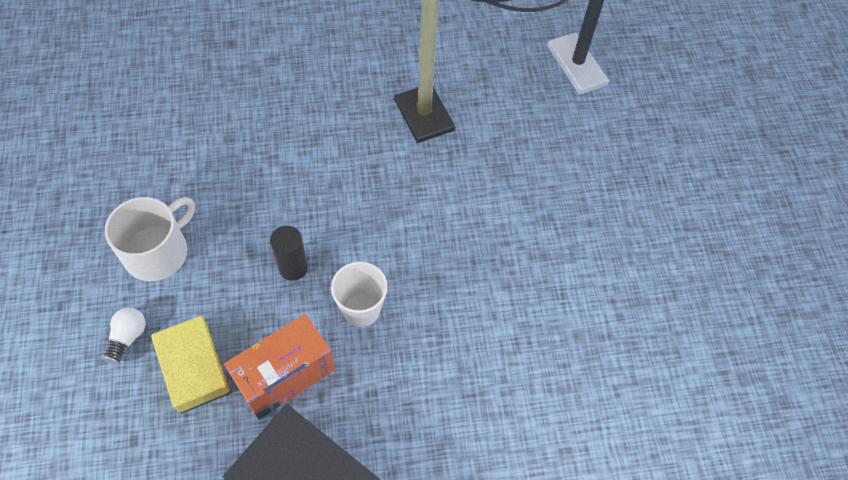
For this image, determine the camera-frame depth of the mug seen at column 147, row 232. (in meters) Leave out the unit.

1.112

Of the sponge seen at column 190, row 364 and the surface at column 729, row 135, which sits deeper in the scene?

surface at column 729, row 135

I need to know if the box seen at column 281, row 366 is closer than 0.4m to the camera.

no

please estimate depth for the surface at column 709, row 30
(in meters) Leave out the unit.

1.340

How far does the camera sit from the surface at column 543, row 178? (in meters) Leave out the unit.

1.182

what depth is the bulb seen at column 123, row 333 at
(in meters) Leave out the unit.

1.004

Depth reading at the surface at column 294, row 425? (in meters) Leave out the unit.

0.924

